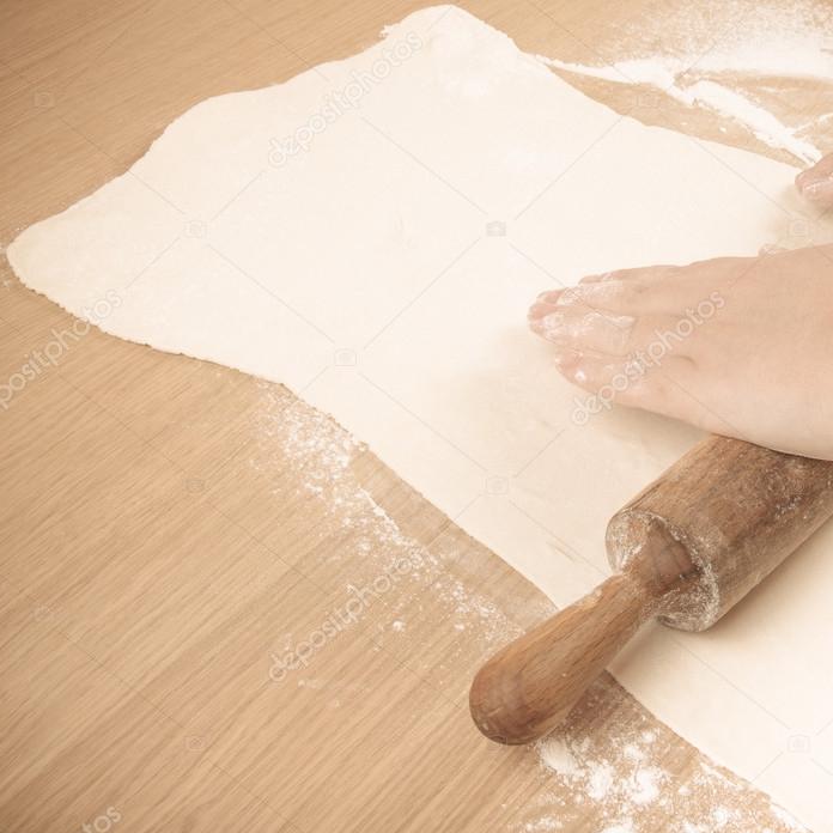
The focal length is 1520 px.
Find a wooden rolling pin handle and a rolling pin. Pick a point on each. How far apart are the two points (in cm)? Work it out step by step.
Wooden rolling pin handle: pixel (573, 645), depth ≈ 58.8 cm
Rolling pin: pixel (670, 570), depth ≈ 60.0 cm
Offset across the image ≈ 4.8 cm
Depth offset = 60.0 - 58.8 = 1.2 cm
Distance = √(offset across the image² + depth offset²) = √(4.8² + 1.2²) = 4.9 cm
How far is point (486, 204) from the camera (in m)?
0.745
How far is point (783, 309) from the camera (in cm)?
64.9
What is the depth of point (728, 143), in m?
0.794
